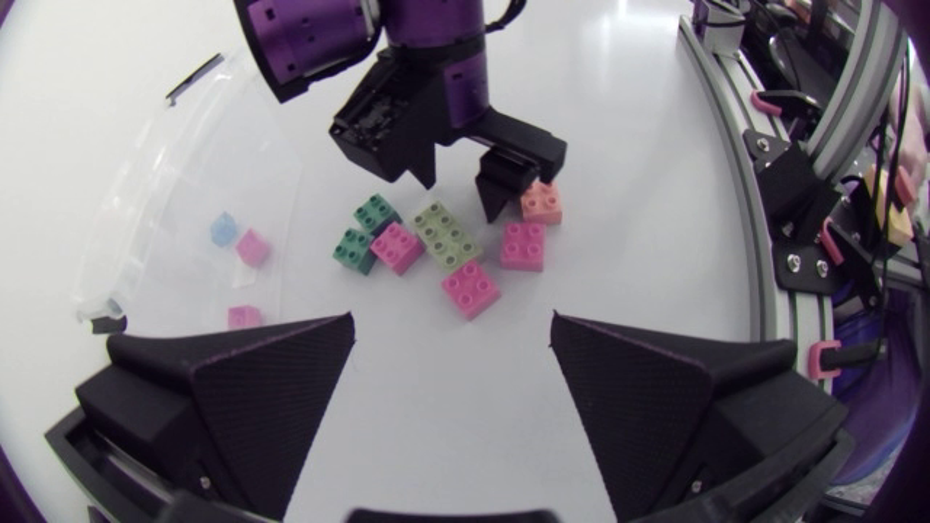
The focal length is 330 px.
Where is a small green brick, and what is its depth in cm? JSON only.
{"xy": [353, 253], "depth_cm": 27.2}
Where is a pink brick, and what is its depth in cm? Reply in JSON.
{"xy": [395, 247], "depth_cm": 26.5}
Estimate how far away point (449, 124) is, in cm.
18.7
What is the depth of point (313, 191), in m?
0.353
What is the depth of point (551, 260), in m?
0.247
